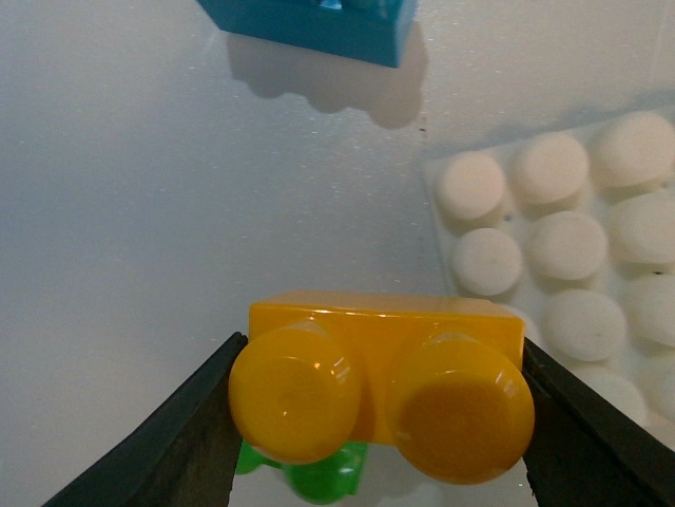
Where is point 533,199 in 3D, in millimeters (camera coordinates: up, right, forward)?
(24, 79, 168)

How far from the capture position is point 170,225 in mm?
214

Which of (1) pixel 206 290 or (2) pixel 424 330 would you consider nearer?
(2) pixel 424 330

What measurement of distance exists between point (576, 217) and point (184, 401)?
15.1 cm

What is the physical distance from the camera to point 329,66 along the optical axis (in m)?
0.201

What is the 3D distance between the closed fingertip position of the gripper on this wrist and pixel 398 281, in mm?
96

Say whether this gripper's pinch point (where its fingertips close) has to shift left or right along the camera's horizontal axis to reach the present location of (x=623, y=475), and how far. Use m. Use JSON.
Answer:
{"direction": "right", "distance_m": 0.034}

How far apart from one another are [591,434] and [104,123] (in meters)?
0.246

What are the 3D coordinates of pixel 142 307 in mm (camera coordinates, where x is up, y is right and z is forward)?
(-25, -100, 216)

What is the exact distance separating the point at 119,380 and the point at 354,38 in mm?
202

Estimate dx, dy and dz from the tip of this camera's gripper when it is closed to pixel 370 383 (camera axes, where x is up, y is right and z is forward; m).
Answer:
(-0.004, -0.002, -0.015)

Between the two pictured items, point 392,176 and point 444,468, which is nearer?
point 444,468

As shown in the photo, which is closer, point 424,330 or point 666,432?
point 424,330

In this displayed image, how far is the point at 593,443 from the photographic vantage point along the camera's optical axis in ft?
0.223

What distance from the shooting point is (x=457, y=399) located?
7.3cm

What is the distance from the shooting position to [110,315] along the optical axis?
22.0cm

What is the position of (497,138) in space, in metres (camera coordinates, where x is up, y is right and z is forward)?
(0.054, 0.072, 0.188)

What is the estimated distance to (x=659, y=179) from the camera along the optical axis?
0.551ft

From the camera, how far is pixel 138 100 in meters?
0.218

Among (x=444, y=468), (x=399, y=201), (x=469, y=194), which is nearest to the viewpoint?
(x=444, y=468)

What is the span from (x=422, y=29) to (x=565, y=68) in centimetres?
6.6

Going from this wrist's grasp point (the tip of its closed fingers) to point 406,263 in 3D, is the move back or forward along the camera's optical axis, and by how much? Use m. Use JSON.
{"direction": "forward", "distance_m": 0.092}

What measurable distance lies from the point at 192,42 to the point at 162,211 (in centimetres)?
8.8

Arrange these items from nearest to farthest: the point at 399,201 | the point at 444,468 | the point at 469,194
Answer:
the point at 444,468
the point at 469,194
the point at 399,201

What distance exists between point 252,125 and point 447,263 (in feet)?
0.379

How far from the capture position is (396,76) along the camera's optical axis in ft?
0.643

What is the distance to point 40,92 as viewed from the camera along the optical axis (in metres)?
0.229
